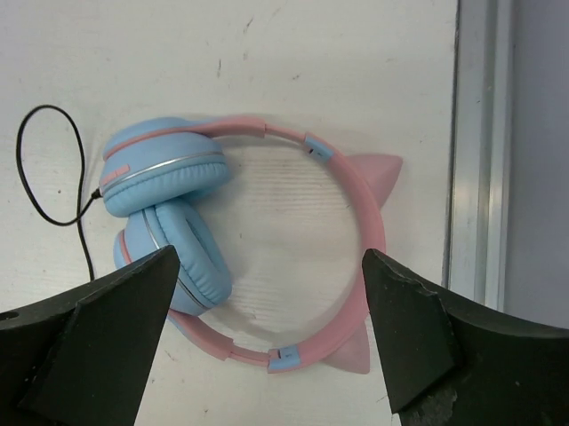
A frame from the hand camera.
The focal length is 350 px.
1. Is the metal rail seen at (476, 177) positioned less than 40cm from the arm's fingertips? Answer yes or no. If something is missing from the image, reply "can't see it".
Yes.
